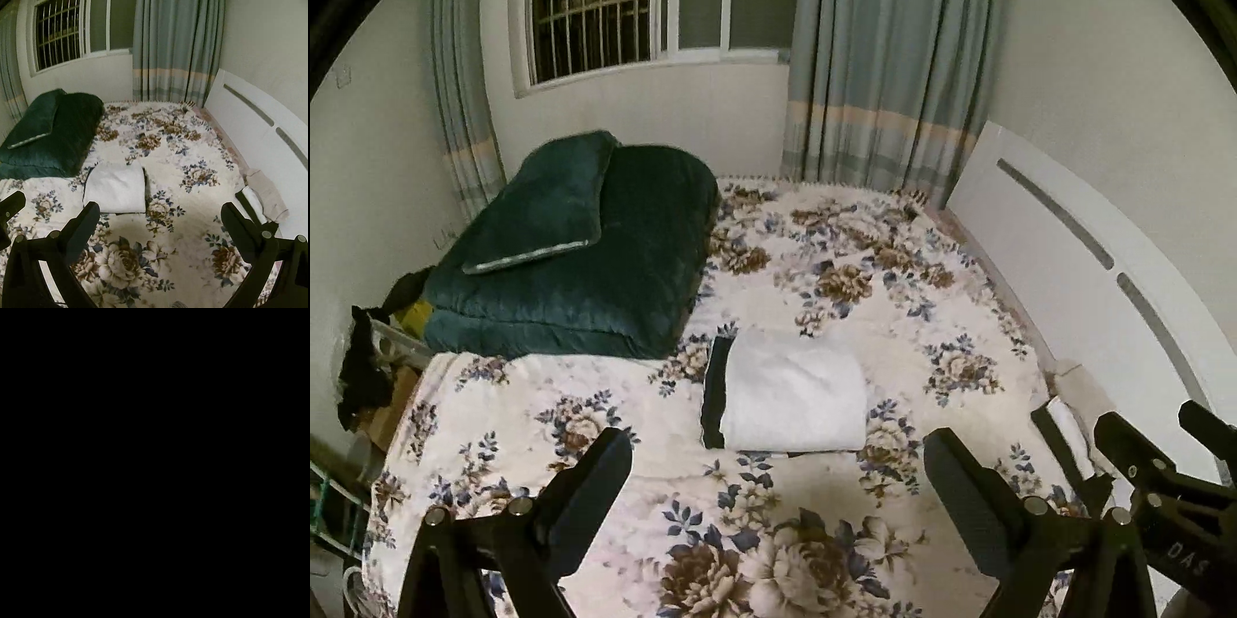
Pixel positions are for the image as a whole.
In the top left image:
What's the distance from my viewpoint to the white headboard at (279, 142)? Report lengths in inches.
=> around 23.5 in
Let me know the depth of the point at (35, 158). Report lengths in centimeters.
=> around 65.9 cm
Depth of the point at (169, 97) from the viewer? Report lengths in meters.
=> around 1.551 m
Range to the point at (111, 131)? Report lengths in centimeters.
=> around 99.2 cm
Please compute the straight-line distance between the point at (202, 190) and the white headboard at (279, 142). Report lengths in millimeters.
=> around 544 mm
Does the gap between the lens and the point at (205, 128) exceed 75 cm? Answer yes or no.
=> yes
